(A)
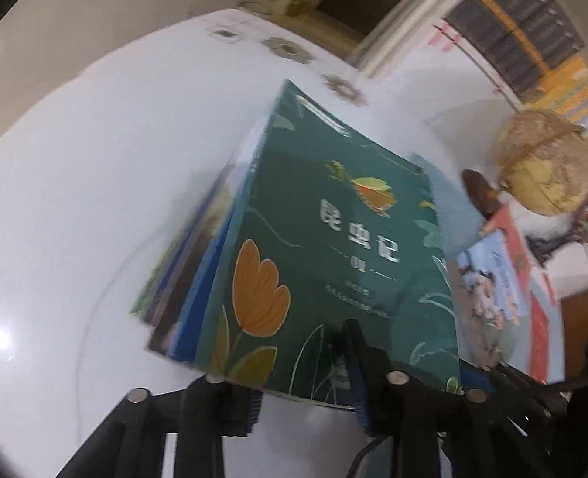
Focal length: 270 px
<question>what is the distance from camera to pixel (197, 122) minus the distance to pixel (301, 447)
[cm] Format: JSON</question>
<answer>{"result_cm": 7.7}</answer>
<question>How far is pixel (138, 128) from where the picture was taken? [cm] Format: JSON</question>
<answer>{"result_cm": 18.1}</answer>
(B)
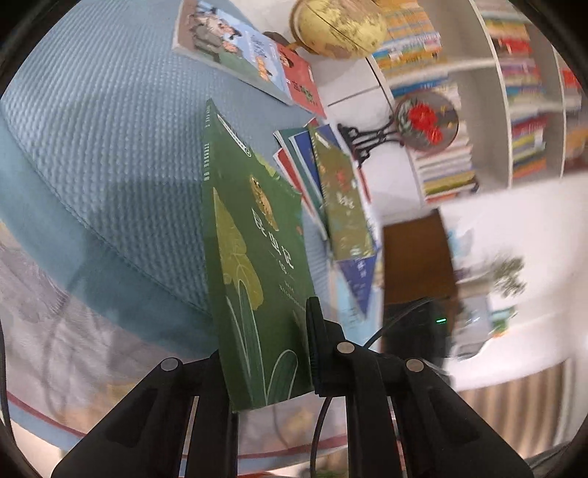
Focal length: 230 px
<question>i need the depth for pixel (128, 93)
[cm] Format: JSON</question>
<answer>{"result_cm": 12.0}</answer>
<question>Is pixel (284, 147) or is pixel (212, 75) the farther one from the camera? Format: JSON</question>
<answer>{"result": "pixel (284, 147)"}</answer>
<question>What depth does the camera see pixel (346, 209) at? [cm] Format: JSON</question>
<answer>{"result_cm": 40.3}</answer>
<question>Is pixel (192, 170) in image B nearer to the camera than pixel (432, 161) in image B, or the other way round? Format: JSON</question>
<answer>{"result": "pixel (192, 170) in image B"}</answer>
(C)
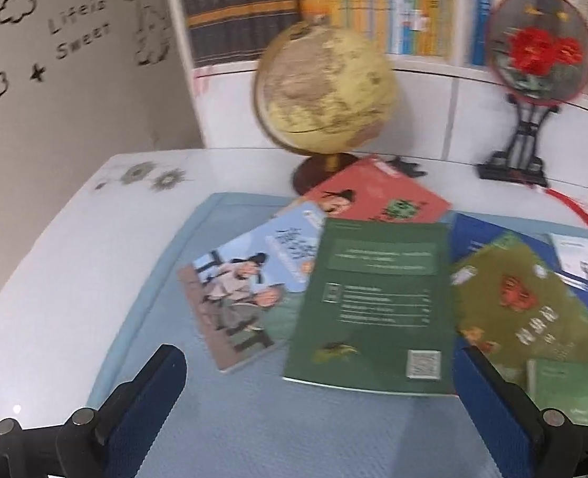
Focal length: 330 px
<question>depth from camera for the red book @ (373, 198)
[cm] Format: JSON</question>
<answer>{"result_cm": 46.8}</answer>
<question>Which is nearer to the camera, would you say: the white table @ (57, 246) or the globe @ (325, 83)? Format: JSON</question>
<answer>{"result": "globe"}</answer>
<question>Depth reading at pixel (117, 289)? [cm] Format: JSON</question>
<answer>{"result_cm": 42.0}</answer>
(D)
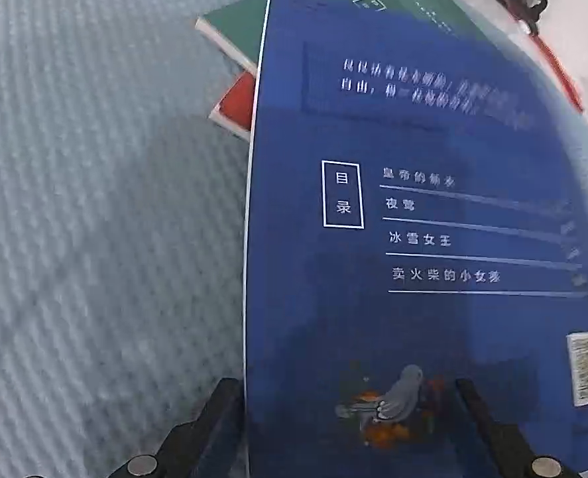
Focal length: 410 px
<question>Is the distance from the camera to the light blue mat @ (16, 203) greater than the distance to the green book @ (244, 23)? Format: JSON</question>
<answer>{"result": false}</answer>
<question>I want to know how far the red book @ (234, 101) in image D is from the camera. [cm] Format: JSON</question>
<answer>{"result_cm": 15.0}</answer>
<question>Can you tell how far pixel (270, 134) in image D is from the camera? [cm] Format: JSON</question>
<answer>{"result_cm": 14.0}</answer>
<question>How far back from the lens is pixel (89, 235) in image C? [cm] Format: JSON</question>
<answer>{"result_cm": 52.6}</answer>
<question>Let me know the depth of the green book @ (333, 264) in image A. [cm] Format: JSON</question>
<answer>{"result_cm": 14.0}</answer>
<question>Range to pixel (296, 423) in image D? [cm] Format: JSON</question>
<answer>{"result_cm": 10.7}</answer>
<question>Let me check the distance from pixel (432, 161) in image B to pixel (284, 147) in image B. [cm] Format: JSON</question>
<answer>{"result_cm": 65.4}</answer>
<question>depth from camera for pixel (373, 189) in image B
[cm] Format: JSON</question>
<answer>{"result_cm": 77.8}</answer>
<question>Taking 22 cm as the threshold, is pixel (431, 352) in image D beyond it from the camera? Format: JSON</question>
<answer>{"result": false}</answer>
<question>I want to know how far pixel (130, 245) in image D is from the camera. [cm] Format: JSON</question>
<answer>{"result_cm": 11.7}</answer>
